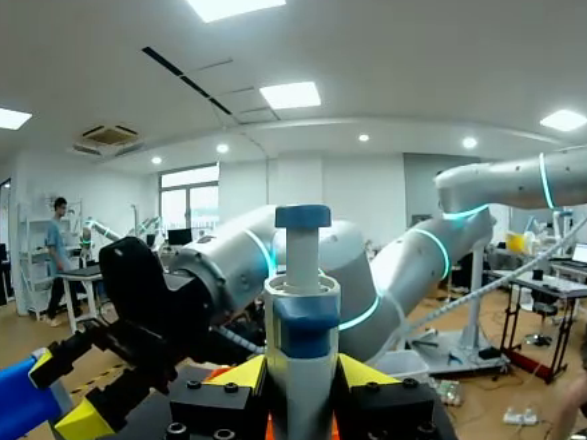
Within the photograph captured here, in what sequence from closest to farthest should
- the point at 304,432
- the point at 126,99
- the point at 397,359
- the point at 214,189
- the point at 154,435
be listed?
the point at 304,432
the point at 154,435
the point at 397,359
the point at 126,99
the point at 214,189

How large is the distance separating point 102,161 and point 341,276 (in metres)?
5.436

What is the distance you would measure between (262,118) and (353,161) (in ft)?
7.109

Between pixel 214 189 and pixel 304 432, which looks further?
pixel 214 189

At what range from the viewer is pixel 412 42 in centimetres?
185.5

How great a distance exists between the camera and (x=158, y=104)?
2866 mm

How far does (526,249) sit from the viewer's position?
2998mm

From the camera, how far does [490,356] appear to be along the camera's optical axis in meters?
1.670

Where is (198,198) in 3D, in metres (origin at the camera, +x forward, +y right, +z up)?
(5.800, -2.009, 0.482)

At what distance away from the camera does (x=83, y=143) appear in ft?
11.241

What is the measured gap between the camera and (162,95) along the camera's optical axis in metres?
2.643

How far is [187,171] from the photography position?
5840 mm

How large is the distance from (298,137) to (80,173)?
153.69 inches

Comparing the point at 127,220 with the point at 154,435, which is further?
the point at 127,220

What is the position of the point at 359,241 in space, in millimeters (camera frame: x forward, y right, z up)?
(268, 63, -20)

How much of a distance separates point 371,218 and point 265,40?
12.726ft

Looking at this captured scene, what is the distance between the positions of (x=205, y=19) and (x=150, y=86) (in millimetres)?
1208

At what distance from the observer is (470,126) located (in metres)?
3.330

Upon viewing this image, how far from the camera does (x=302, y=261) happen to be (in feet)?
0.294

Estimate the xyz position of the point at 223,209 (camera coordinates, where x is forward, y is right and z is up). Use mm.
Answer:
(5657, -1407, 231)

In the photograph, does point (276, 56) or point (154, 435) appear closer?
point (154, 435)

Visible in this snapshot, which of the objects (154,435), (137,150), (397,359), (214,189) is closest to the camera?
(154,435)

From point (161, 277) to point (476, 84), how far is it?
129.32 inches
